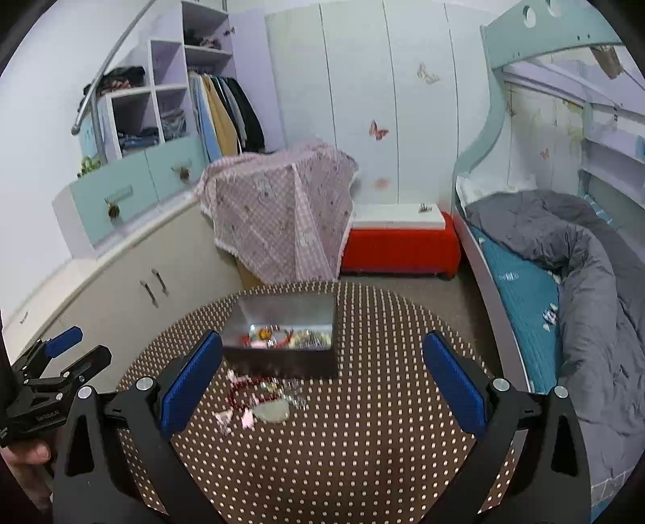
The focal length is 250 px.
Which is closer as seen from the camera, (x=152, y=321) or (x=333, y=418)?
(x=333, y=418)

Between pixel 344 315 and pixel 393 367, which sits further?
pixel 344 315

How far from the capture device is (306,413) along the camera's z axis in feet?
0.825

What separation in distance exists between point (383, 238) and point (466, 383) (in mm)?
1362

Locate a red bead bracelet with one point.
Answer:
(238, 393)

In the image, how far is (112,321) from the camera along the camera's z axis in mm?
585

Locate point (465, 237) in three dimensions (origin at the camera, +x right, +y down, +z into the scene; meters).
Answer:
(0.805, -0.144, 1.223)

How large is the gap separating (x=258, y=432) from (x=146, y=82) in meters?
1.283

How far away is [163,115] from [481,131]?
1782 mm

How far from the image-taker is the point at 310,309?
346 millimetres

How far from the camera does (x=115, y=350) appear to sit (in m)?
0.579

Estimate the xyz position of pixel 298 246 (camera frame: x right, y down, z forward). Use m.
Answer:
(-0.090, -0.067, 0.986)

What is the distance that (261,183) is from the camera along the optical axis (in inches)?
37.97

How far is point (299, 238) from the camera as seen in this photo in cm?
97.5

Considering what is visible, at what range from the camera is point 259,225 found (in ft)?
3.490

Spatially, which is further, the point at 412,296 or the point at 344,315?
the point at 412,296

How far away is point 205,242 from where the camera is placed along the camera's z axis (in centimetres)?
105.4

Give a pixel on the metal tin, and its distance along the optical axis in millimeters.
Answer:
(282, 359), 270 millimeters

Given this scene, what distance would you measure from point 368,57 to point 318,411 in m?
1.672
